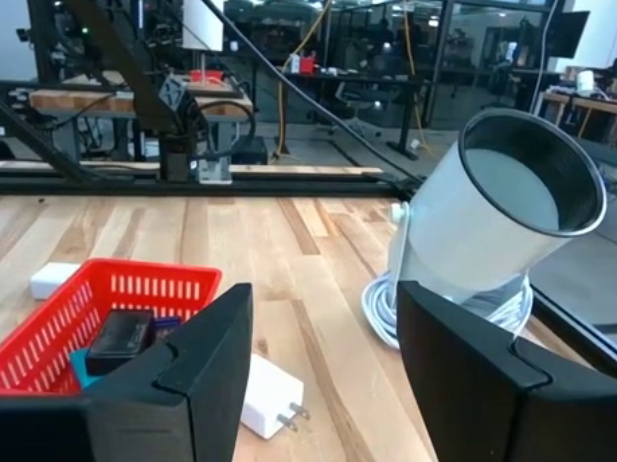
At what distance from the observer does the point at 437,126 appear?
458.6 cm

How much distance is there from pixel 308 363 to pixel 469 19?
15.447 ft

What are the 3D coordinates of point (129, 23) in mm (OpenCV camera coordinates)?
(-220, -255, 527)

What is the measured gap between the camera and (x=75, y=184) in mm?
639

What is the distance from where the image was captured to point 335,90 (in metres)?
4.252

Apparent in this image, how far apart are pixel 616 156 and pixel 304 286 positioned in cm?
337.8

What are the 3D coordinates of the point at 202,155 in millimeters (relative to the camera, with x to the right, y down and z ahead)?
(-175, -125, 717)

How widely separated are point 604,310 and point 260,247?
228.1 cm

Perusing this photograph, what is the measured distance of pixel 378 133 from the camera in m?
4.465

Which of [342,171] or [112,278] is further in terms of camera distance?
[342,171]

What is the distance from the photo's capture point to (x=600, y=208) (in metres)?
0.301

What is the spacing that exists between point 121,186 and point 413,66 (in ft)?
13.395

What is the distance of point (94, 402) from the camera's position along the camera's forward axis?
0.120 ft

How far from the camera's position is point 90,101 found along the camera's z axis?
1.514m

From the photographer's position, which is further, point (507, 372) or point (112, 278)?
point (112, 278)

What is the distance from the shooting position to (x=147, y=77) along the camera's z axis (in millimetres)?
548

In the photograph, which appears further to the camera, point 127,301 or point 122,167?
point 122,167

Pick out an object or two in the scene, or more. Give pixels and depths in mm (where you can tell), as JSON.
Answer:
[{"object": "red tray", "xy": [94, 322]}, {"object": "white plug adapter", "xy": [266, 395], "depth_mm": 282}, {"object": "tipped cup", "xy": [496, 214], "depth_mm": 285}]
